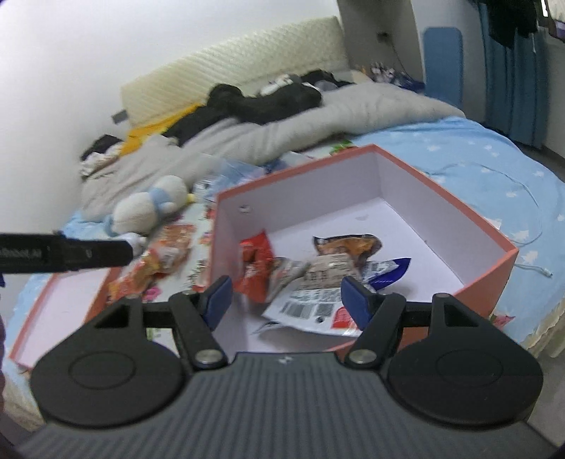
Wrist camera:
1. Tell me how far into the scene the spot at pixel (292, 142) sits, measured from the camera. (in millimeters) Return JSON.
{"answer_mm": 760}
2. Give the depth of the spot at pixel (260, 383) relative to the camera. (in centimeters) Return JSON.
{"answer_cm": 4.8}
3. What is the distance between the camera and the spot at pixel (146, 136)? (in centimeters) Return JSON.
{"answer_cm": 159.4}
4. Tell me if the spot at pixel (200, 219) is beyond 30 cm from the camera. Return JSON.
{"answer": true}
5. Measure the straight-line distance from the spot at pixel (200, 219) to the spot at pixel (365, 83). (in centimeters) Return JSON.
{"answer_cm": 99.5}
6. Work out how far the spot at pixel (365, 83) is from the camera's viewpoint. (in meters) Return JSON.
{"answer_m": 1.090}
